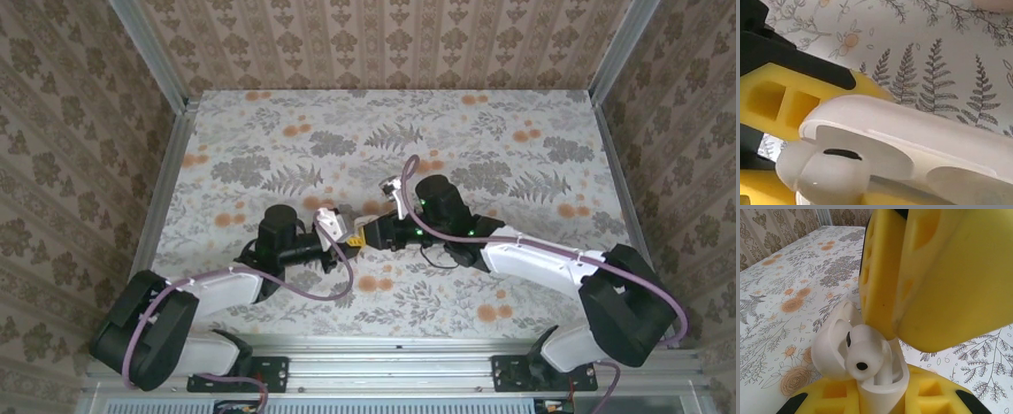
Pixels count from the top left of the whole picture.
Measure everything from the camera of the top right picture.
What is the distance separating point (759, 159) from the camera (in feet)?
0.487

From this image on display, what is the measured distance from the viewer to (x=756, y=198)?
0.112 m

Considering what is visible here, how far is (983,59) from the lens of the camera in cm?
25.9

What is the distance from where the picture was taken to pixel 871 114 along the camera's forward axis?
0.096 meters

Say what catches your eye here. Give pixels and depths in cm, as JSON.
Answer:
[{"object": "earbud", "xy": [823, 178], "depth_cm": 9.4}, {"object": "case", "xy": [953, 157], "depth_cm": 8.8}]

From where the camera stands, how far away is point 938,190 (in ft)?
0.316

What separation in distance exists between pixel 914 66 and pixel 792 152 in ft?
0.628

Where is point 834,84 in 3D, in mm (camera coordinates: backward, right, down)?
(-115, -12, -5)

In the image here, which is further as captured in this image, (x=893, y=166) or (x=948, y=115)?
(x=948, y=115)

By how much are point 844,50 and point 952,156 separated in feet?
0.780

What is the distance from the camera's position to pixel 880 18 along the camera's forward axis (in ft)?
1.015

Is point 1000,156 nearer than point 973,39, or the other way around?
point 1000,156

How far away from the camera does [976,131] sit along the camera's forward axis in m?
0.093

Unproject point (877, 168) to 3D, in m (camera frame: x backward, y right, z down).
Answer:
(-0.097, 0.000, 0.015)

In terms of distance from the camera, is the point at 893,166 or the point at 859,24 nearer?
the point at 893,166

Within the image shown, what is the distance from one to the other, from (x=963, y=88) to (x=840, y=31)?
11.4 cm

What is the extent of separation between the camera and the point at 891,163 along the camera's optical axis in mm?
96

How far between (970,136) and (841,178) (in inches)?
1.14
